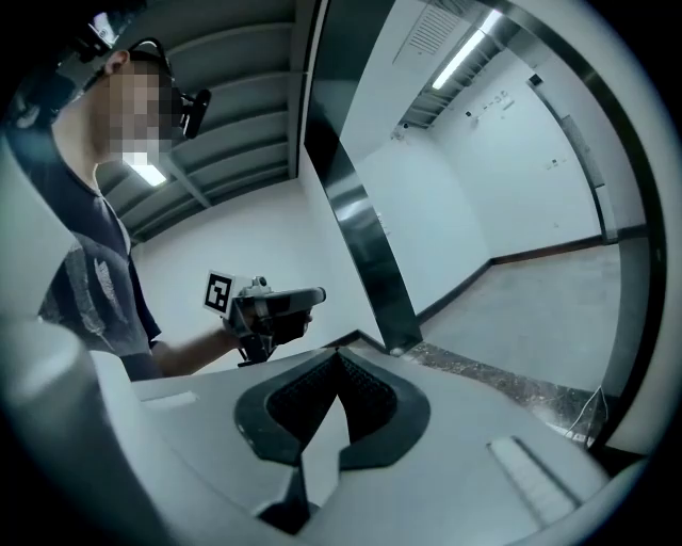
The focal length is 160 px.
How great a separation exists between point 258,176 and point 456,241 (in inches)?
134.10

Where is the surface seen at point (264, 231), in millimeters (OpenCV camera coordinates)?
(-1074, -539, 2159)

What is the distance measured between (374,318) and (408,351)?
0.585 m

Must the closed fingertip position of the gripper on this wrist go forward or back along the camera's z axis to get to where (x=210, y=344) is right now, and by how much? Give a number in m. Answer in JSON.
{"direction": "forward", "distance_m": 0.099}

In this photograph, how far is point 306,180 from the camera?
6.676 feet

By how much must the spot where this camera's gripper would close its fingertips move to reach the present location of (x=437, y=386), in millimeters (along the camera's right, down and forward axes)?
(49, -2, -52)

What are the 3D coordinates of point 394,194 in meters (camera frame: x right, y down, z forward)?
(0.803, -1.093, 2.158)

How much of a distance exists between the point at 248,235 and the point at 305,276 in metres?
1.014

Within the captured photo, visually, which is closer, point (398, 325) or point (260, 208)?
point (398, 325)

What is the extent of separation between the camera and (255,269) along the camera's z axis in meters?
2.060

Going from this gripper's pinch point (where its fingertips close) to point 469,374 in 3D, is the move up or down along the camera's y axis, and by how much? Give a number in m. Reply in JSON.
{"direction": "down", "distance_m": 0.746}

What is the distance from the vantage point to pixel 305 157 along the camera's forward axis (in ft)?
5.637

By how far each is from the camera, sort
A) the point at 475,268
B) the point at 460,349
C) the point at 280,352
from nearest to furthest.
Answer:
the point at 460,349
the point at 280,352
the point at 475,268

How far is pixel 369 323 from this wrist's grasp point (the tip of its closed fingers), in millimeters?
1757

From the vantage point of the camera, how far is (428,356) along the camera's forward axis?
4.391 feet

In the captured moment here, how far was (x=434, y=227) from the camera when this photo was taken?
229.0cm

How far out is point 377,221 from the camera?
164.8cm

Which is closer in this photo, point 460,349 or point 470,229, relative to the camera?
point 460,349

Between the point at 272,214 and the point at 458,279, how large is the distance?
3.136 metres

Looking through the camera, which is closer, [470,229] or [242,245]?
[242,245]

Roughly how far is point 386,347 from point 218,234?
2.625 meters

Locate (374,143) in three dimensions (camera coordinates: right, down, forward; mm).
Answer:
(533, -1929, 2067)

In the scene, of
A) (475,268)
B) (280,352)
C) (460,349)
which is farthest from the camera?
(475,268)

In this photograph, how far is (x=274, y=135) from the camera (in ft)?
5.146

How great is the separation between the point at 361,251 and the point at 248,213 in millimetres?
1785

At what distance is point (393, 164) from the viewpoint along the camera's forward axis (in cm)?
225.1

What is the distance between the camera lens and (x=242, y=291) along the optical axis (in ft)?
0.750
